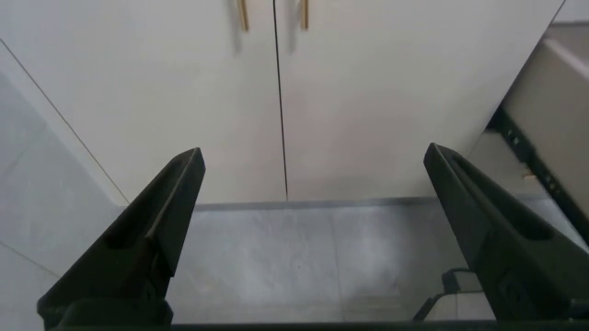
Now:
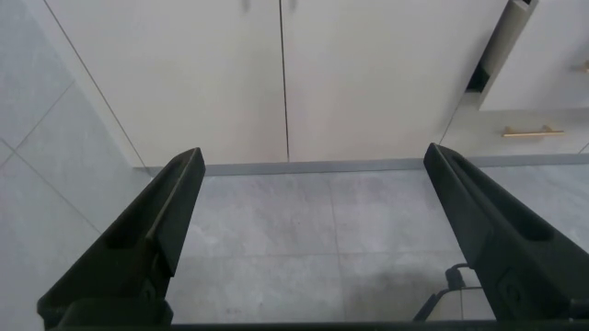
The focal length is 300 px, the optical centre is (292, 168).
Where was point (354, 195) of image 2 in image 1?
[359, 234]
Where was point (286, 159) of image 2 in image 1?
[284, 198]
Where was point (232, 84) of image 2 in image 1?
[224, 128]
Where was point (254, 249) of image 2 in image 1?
[250, 299]
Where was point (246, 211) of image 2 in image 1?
[241, 252]
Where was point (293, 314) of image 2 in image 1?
out of view
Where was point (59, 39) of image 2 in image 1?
[25, 84]
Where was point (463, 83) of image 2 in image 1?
[483, 126]
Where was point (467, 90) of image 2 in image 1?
[488, 129]
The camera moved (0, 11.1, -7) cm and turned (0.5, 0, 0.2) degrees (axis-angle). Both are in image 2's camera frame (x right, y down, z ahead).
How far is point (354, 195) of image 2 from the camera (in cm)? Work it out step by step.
Match in image 1: (359, 234)
Lens distortion: small
Without the rotation = (359, 234) rotated by (-0.5, 0, -0.2) degrees = (359, 237)
Shift in y = 237 − 195 = 42 px
Pixels from centre = 237 − 168 = 69 px
Depth = (focal length × move down − pixels from centre × move ahead) ÷ shift = (300 × 11.1 − 69 × (-7)) ÷ 42 = (3330 − (-483)) ÷ 42 = 3813 ÷ 42 = 90.8 cm
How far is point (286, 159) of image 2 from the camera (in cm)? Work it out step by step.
Match in image 1: (284, 198)
Lens distortion: small
Without the rotation = (284, 198) rotated by (-0.5, 0, -0.2) degrees = (284, 201)
Shift in y = 201 − 159 = 42 px
Pixels from centre = 201 − 168 = 33 px
Depth = (focal length × move down − pixels from centre × move ahead) ÷ shift = (300 × 11.1 − 33 × (-7)) ÷ 42 = (3330 − (-231)) ÷ 42 = 3561 ÷ 42 = 84.8 cm
